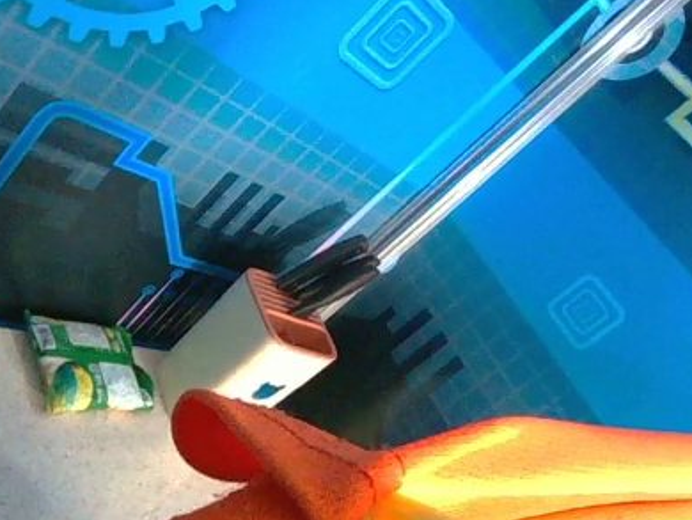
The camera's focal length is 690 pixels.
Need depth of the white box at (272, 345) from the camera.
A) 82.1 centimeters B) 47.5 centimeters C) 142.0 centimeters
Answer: A) 82.1 centimeters
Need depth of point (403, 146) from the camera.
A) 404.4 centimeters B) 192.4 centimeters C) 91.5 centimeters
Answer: C) 91.5 centimeters
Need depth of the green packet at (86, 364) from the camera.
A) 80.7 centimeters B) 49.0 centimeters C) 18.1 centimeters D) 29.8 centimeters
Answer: A) 80.7 centimeters
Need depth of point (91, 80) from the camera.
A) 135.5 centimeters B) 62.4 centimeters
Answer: B) 62.4 centimeters
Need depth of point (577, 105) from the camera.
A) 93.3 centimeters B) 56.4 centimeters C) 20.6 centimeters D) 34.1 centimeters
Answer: A) 93.3 centimeters
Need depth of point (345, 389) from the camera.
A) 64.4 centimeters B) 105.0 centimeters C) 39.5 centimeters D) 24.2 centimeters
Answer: B) 105.0 centimeters
